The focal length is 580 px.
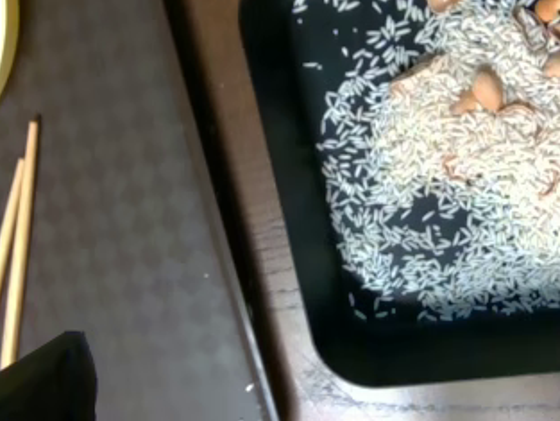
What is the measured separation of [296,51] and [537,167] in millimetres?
122

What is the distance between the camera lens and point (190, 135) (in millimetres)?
293

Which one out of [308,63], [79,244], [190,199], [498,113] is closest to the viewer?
[498,113]

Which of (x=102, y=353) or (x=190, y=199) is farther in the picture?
(x=102, y=353)

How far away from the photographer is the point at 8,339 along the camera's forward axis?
35.8cm

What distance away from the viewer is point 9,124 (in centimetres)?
32.7

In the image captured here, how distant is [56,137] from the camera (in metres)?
0.320

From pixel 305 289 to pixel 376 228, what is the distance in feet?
0.147

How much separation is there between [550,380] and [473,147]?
11.6 cm

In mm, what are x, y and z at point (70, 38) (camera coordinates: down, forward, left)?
(-90, 303, 108)

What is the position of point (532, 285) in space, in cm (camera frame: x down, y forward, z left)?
(3.4, 26.1, -11.6)

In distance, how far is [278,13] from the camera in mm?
263

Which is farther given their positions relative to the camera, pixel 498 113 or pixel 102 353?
pixel 102 353

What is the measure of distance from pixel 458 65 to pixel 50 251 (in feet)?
0.794

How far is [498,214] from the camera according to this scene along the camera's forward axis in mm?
258

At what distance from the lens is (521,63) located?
0.239 m

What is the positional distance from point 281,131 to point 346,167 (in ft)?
0.117

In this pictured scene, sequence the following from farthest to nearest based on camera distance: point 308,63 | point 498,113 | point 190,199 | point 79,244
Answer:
point 79,244
point 190,199
point 308,63
point 498,113

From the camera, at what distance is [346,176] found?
276mm

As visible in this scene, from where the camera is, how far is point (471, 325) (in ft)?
0.900

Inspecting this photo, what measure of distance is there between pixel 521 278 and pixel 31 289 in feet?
0.879

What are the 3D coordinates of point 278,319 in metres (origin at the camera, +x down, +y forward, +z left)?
(0.056, 0.308, 0.000)

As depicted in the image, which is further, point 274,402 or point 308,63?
point 274,402
